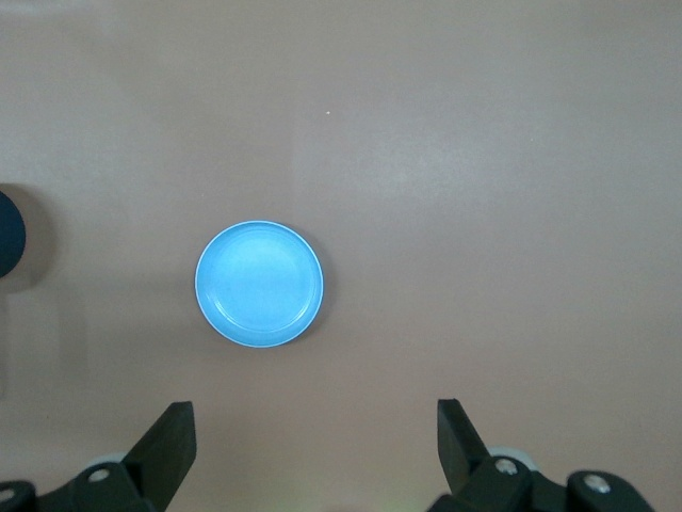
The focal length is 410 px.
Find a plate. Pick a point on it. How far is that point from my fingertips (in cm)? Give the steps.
Where the fingertips would meet: at (316, 408), depth ≈ 16.4 cm
Plate: at (259, 283), depth ≈ 64.6 cm
Ahead = object depth − fingertip depth = 64.6 − 16.4 = 48.2 cm
Right of the fingertips ≈ -12.0 cm
Down from the fingertips ≈ -2.0 cm
Straight-line distance = √(ahead² + right² + down²) = √(48.2² + (-12.0)² + (-2.0)²) = 49.7 cm
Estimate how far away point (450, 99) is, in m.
0.62
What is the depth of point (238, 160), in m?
0.63
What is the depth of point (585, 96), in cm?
61.7
